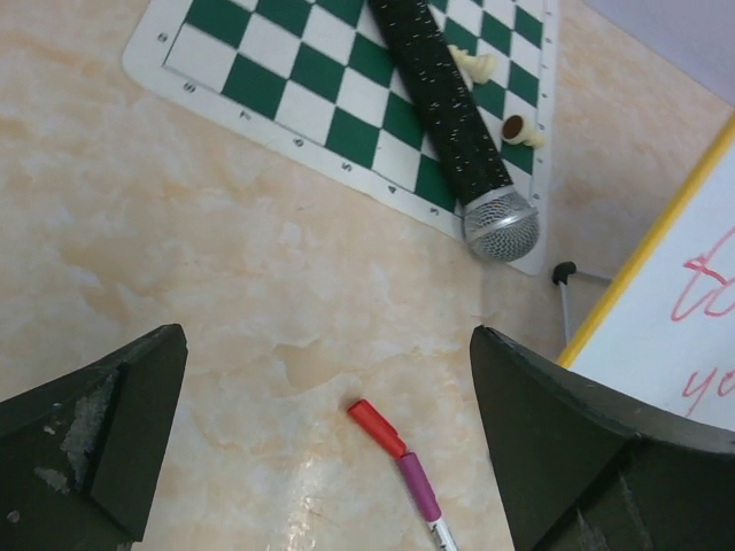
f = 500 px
Q: lateral offset of the board at pixel <277, 66> from the end effector's fingertips. (Unit: cm) 3.2 to the left
I need to know whether the red cap at pixel <361, 410> is less than 8.6 centimetres from the hand's fingertips. No.
Should the jaws be shifted right to match up with the microphone at pixel <500, 212>? Yes.
How far ahead, along the approach direction, is the microphone at pixel <500, 212> from the gripper fingers (cm)? 16.4
How far forward is the board at pixel <277, 66>, measured from the fingertips along where the gripper points (cm)? 24.0
